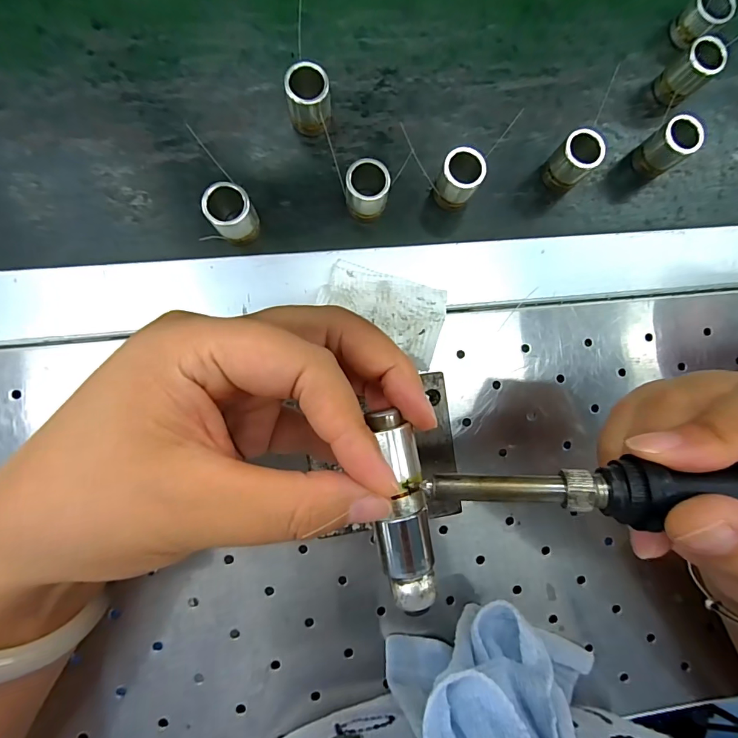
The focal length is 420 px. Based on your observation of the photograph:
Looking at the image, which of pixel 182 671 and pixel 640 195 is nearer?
pixel 182 671

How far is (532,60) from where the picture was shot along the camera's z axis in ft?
0.827

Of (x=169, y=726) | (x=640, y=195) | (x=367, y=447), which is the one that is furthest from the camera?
(x=640, y=195)

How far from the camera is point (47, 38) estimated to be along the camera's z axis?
0.240 m

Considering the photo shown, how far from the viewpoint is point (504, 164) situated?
252 millimetres

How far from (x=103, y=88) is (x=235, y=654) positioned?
0.326 metres

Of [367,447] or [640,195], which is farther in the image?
[640,195]

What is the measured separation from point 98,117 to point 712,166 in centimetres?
38.2

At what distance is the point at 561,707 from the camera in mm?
172

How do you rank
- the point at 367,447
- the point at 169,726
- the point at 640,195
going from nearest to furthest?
the point at 367,447, the point at 169,726, the point at 640,195

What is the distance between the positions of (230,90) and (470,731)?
32.4cm

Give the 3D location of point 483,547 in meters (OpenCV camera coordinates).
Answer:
(0.070, 0.107, 0.251)

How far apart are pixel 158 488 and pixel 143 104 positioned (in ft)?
0.770

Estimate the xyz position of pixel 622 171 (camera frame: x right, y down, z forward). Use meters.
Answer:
(0.163, -0.127, 0.256)

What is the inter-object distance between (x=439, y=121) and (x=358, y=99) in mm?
51

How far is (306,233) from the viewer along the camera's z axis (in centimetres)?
24.4

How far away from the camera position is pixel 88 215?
23.8cm

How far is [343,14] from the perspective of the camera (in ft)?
0.814

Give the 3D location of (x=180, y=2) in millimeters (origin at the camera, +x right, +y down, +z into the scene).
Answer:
(-111, -217, 244)

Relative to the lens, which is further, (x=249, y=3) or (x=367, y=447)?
(x=249, y=3)

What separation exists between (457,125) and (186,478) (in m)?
0.247

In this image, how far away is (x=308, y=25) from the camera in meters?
0.246

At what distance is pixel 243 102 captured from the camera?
0.800 feet
